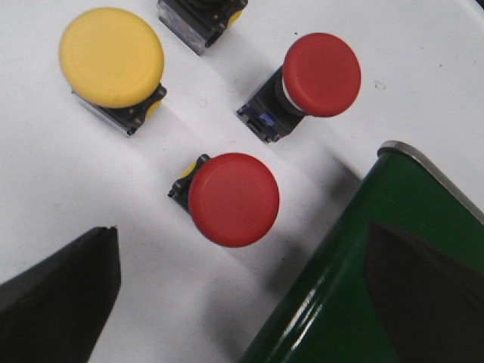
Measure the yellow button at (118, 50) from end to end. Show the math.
True size ≈ 3.9 cm
Endpoints: (76, 92), (146, 23)
Size in pixels = √((146 − 76)² + (92 − 23)²) = 98 px
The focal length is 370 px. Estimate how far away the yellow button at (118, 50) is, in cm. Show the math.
Depth = focal length × true size ÷ size in pixels = 370 × 3.9 ÷ 98 = 14.7 cm
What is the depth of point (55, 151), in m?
0.203
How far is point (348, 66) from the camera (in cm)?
17.2
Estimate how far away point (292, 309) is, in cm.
16.5
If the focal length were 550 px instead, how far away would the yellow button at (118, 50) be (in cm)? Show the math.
Depth = focal length × true size ÷ size in pixels = 550 × 3.9 ÷ 98 = 21.9 cm
